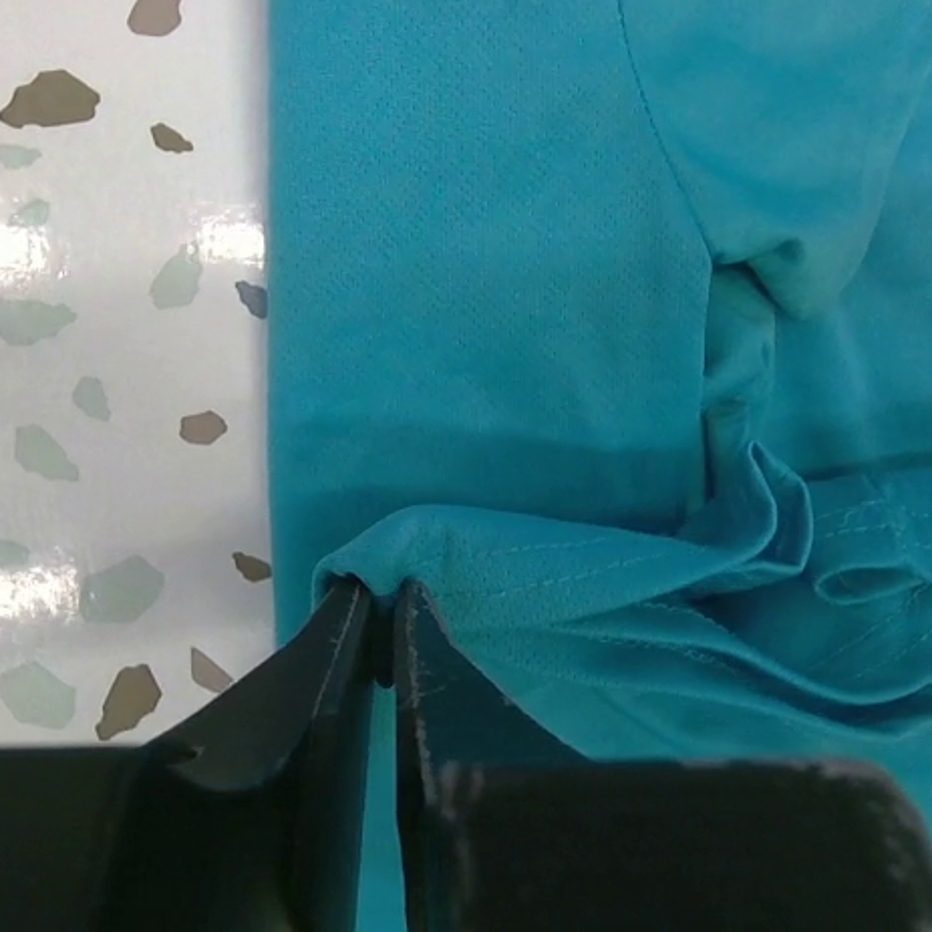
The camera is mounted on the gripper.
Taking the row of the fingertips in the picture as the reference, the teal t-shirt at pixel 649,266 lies above it.
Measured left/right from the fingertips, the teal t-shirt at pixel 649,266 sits 0.060 m right.
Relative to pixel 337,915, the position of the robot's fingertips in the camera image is higher.
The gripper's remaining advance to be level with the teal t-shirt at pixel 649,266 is 0.073 m.
